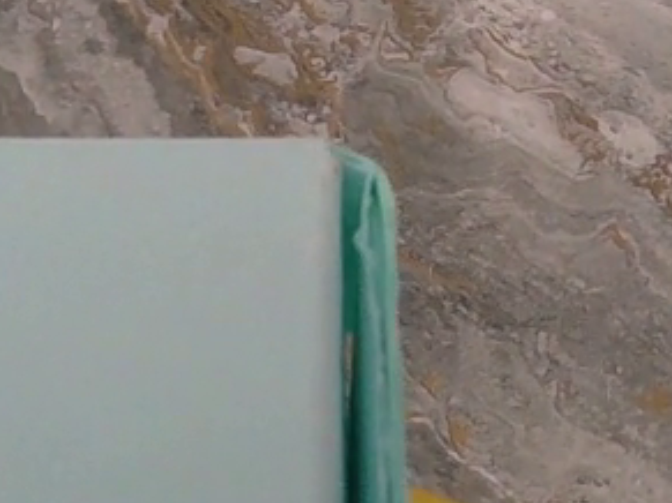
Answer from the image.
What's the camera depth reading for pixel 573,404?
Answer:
212mm
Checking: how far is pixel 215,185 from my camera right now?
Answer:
76mm
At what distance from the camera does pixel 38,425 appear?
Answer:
67mm
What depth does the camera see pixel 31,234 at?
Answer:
73mm
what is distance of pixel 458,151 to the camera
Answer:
223mm
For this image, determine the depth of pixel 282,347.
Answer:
71mm
